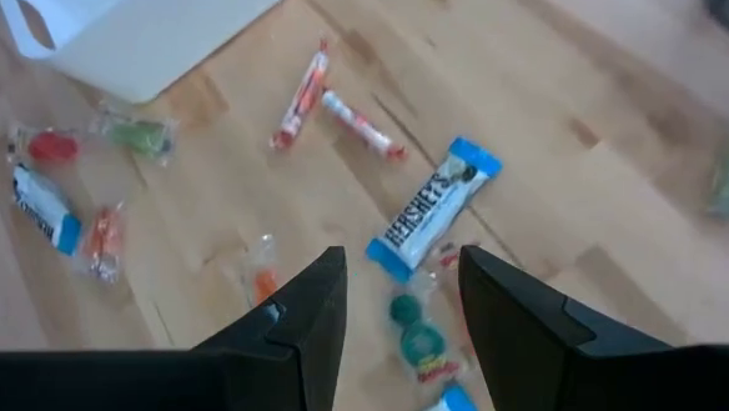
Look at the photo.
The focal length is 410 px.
### Work out how far point (371, 321) is from the camera's viewpoint. I need it in mm.
246

### Quick one: depth of point (277, 39)? I need it in mm.
316

### Out of point (447, 334) and point (296, 88), which one is the farther away?
point (296, 88)

### i need the depth for point (132, 99)
I need it in mm.
325

### How much distance separates the camera from point (351, 286)? I need it in mm.
255

### How far does point (373, 262) lie from the point of view of this shot? I need it in mm.
254

### Please compute the straight-line distance between point (351, 286) and point (296, 88). I need it in mm.
151

